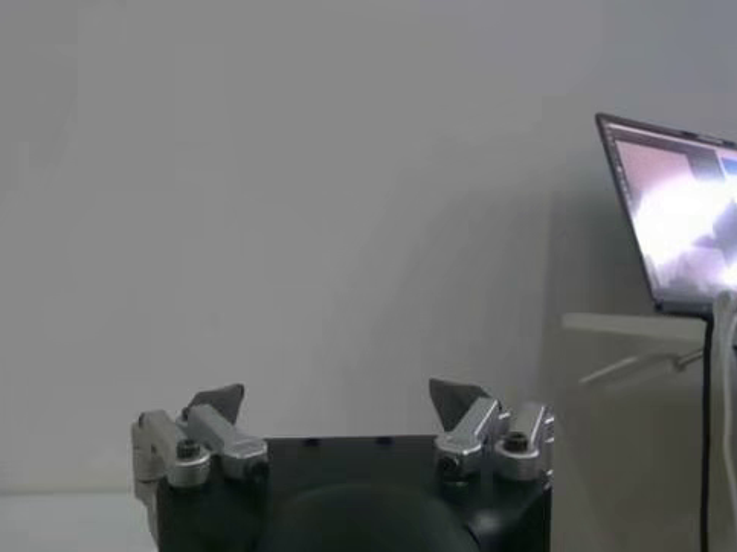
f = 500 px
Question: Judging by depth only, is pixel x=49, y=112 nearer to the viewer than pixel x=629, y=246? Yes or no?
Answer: Yes

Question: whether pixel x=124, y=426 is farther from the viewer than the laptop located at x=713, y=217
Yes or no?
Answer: No

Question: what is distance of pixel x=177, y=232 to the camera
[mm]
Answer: Approximately 517 mm

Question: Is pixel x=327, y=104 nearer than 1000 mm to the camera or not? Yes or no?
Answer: Yes

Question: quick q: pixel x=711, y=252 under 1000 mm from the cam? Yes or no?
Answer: Yes

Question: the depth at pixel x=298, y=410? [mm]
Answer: Approximately 540 mm

